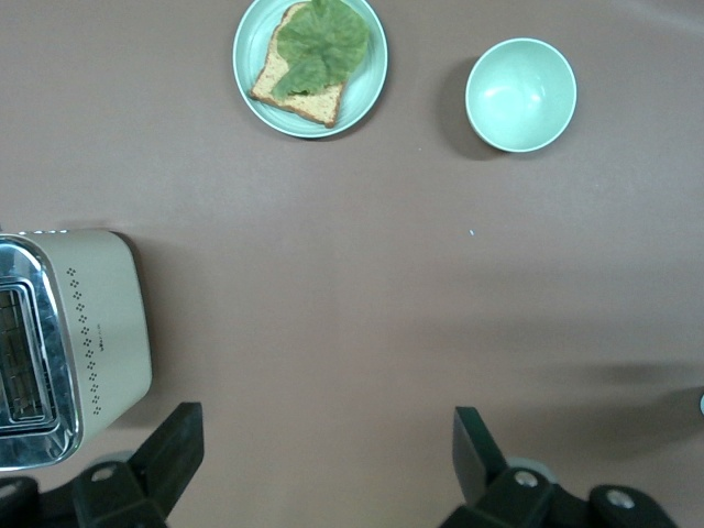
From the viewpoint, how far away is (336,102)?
1.814ft

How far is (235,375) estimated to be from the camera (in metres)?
0.618

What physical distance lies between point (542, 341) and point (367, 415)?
10.75 inches

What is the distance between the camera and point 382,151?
580 millimetres

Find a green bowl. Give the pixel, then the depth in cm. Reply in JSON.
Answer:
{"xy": [519, 95], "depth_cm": 56.1}

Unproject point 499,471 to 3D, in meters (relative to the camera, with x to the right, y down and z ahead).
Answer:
(0.038, 0.054, 0.112)

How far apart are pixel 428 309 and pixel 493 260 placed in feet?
0.373

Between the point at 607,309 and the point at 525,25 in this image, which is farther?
the point at 607,309

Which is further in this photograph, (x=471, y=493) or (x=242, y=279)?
(x=242, y=279)

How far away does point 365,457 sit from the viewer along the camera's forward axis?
63.0cm

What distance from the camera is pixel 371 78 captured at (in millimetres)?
561

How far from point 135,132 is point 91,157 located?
0.072m

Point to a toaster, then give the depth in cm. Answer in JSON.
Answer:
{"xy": [78, 342], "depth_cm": 45.7}

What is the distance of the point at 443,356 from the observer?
2.004 feet

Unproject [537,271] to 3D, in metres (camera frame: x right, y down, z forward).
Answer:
(0.255, 0.003, 0.595)

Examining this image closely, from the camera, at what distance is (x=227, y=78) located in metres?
0.571

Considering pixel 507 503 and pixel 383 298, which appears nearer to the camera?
pixel 507 503

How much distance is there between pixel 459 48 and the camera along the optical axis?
1.848 feet

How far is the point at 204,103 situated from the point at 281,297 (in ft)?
0.932
